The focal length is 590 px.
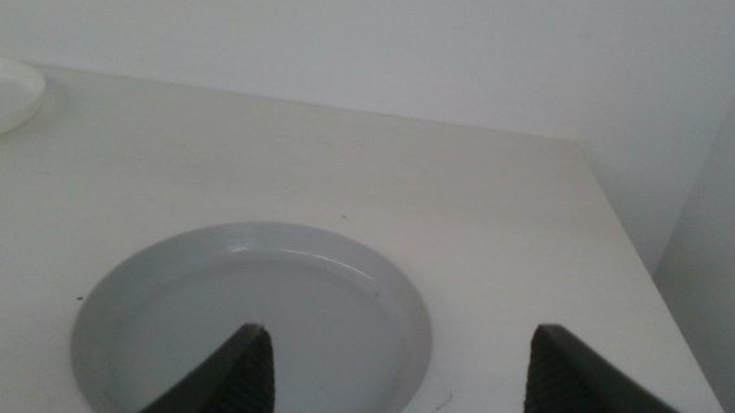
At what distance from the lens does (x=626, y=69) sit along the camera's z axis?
1.956ft

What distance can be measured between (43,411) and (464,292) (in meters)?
0.246

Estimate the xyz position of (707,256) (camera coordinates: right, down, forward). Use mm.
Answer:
(360, 53, 622)

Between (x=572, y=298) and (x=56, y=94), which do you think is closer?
(x=572, y=298)

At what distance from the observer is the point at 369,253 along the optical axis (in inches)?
15.16

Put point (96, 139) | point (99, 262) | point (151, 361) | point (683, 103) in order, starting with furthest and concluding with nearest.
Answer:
1. point (683, 103)
2. point (96, 139)
3. point (99, 262)
4. point (151, 361)

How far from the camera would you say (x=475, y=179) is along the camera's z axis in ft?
1.743

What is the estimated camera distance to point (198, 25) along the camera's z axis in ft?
1.960

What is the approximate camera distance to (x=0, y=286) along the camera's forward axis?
1.118ft

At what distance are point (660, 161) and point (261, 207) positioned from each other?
0.453 meters

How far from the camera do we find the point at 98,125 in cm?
52.2

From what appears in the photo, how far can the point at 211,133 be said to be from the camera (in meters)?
0.538

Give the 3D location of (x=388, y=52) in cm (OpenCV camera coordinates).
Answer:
(2.2, -15.7, 60.0)

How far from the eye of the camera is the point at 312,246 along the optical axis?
0.393 m

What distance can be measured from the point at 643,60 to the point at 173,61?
0.481 m

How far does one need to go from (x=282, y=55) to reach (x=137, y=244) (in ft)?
0.953

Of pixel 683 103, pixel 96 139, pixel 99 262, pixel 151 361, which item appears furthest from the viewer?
pixel 683 103

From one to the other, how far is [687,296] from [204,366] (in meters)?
0.676

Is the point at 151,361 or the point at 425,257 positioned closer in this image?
the point at 151,361

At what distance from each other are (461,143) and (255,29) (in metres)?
0.238

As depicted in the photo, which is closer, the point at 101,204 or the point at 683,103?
the point at 101,204

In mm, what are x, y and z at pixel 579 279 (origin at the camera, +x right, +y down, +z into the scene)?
(152, 53, 420)

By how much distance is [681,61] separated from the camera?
0.589 m
